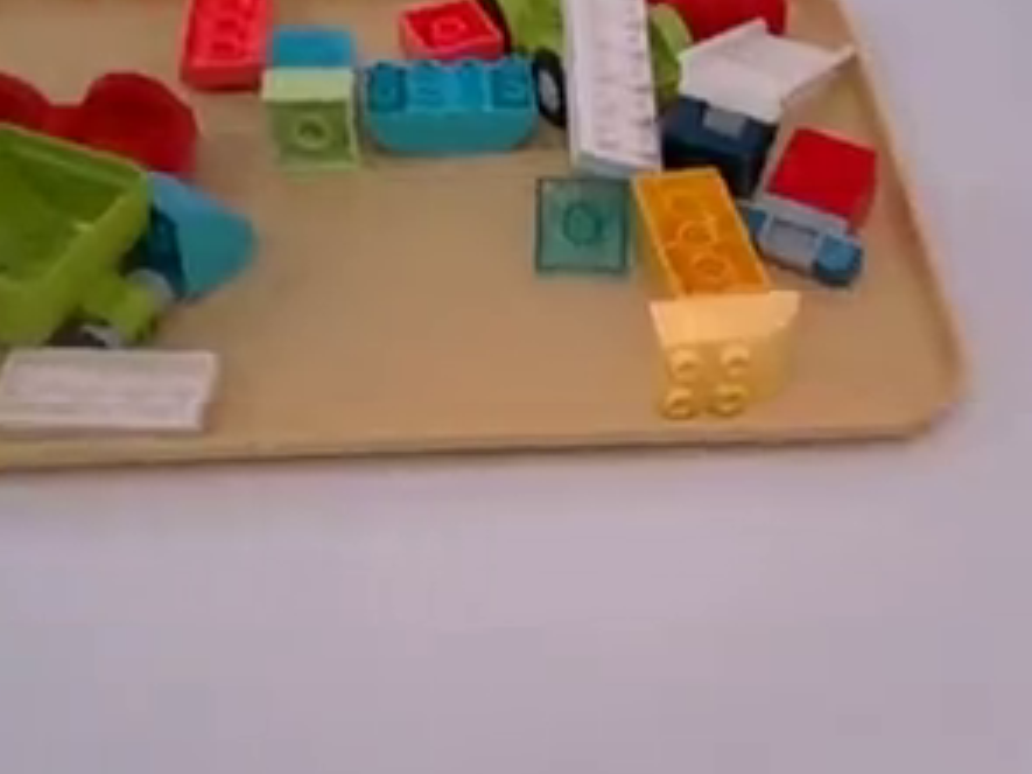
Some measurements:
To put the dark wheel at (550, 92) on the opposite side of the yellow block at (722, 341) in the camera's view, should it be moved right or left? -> right
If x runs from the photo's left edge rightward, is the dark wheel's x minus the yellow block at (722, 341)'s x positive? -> no
